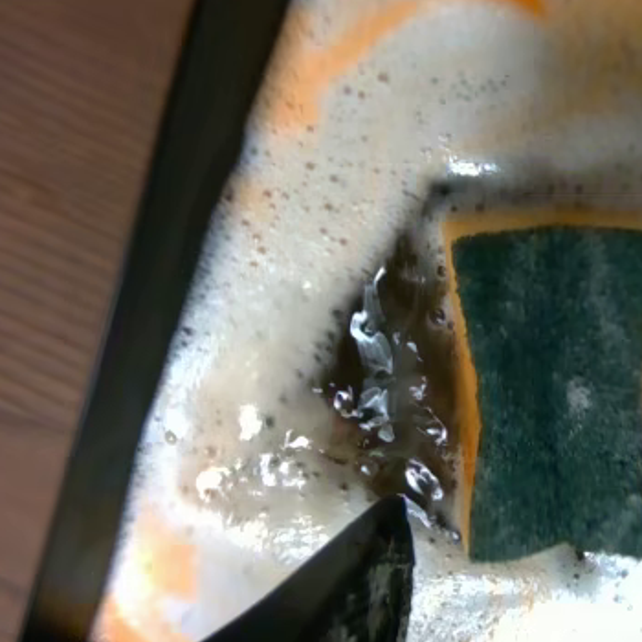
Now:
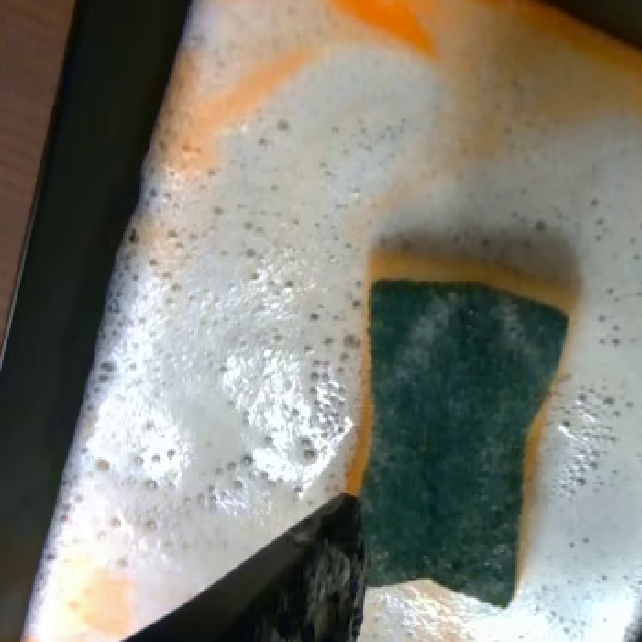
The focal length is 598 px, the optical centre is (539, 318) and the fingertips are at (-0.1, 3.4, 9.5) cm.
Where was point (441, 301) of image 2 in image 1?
[524, 247]
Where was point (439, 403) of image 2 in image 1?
[541, 355]
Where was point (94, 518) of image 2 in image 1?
[165, 486]
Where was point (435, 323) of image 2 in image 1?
[523, 272]
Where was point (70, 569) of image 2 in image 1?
[145, 532]
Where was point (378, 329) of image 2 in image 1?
[467, 287]
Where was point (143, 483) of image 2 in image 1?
[211, 453]
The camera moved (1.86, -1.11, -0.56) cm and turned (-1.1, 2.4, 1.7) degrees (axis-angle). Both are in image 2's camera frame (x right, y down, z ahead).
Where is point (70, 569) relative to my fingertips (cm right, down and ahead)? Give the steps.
In image 1: (145, 532)
Lens distortion: small
Corrected for the turn = (145, 532) rotated by (1.1, -2.4, -1.7) degrees = (118, 537)
Parallax in x = 118 - 70 = 48 px
Pixels from centre = 118 - 539 = -421 px
Depth = (focal length * move right - pixels from centre * move ahead) / parallax = (598 * 1.86 - (-421) * (-0.56)) / 48 = (1112.28 - 235.76) / 48 = 876.52 / 48 = 18.3 cm
Right of the camera ≈ -14.6 cm
Down from the camera ≈ 7.8 cm
From the fingertips = (right, down, depth) - fingertips = (-14.6, 7.8, 18.3) - (-0.1, 3.4, 9.5) = (-14.5, 4.4, 8.8) cm
Between the fingers? no
